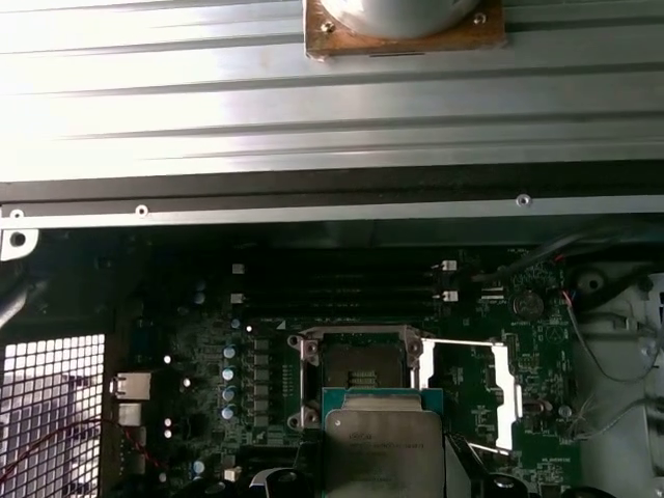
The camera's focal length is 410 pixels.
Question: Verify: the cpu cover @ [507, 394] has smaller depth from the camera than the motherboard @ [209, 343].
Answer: yes

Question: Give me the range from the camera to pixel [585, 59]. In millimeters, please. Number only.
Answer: 318

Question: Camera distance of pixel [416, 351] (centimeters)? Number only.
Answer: 27.4

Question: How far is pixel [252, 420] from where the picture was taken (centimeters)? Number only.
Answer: 28.4

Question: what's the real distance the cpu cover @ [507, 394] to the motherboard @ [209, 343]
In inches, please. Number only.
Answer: 7.8

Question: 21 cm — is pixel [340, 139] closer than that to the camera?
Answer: no

